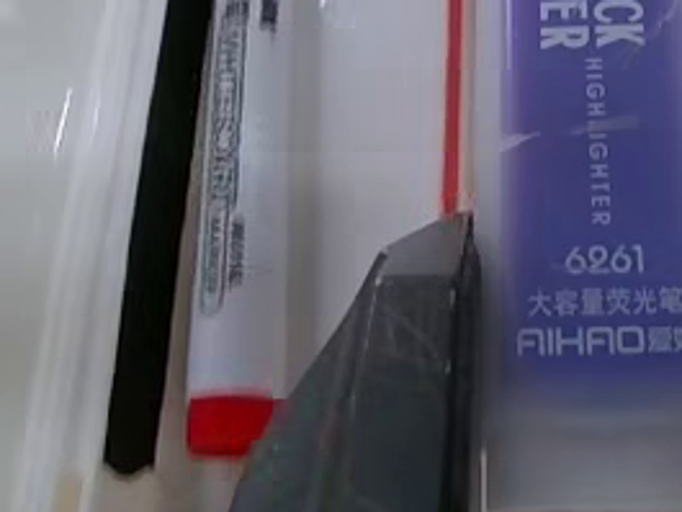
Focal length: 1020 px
Estimate how far from the lens the purple highlighter @ (598, 91) is. A rough figure will do.
Answer:
About 9 centimetres.
How much farther from the viewer is point (410, 124) than point (531, 281)? A rough figure will do.
Answer:
Around 8 centimetres, I think.
I want to know how far the purple highlighter @ (598, 91) is from point (299, 248). A rough figure will do.
Answer:
Around 8 centimetres, point to point.
Could you tell me how far apart point (194, 361) and point (410, 155) really are? A rough figure will do.
Answer:
The distance is about 5 centimetres.
